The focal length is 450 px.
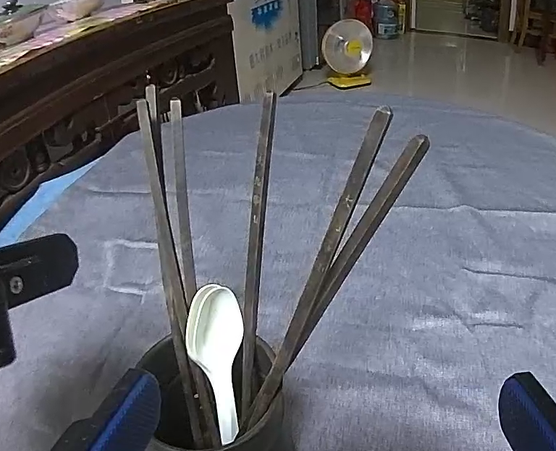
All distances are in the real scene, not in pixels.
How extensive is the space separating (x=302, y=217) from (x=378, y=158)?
163 millimetres

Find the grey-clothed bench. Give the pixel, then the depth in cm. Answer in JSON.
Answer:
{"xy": [462, 259], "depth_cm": 40.6}

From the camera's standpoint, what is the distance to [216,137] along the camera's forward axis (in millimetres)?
695

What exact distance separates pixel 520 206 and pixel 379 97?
406 mm

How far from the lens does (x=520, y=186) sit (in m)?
0.506

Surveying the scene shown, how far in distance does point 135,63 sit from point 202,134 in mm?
215

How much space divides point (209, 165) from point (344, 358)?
0.370 m

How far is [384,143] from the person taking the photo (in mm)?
625

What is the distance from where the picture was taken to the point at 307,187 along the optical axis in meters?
0.540

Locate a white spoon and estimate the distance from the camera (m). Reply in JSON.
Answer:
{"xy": [216, 337], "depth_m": 0.226}

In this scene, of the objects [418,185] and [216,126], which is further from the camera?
[216,126]

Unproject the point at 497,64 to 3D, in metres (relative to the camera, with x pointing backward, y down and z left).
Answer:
(-3.113, -1.330, -1.735)

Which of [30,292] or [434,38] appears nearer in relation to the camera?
[30,292]

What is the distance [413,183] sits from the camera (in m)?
0.527

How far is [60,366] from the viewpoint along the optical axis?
347mm

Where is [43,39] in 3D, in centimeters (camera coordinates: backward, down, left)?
(-70.6, -35.2, 44.9)

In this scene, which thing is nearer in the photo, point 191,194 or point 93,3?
point 191,194

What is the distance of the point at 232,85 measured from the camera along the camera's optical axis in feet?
3.689

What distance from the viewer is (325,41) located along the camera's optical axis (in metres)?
2.545
